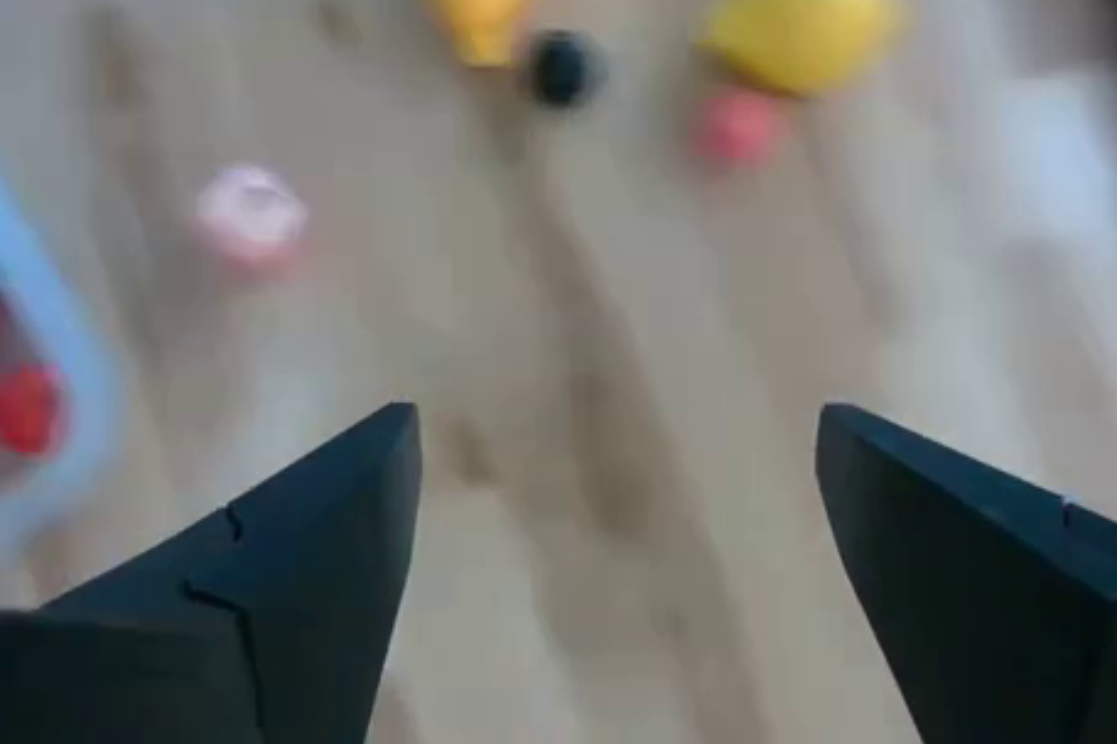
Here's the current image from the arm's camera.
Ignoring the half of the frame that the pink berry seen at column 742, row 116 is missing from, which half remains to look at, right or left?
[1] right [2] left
[1] right

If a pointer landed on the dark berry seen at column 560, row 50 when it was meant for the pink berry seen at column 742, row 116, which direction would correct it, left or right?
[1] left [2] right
[2] right

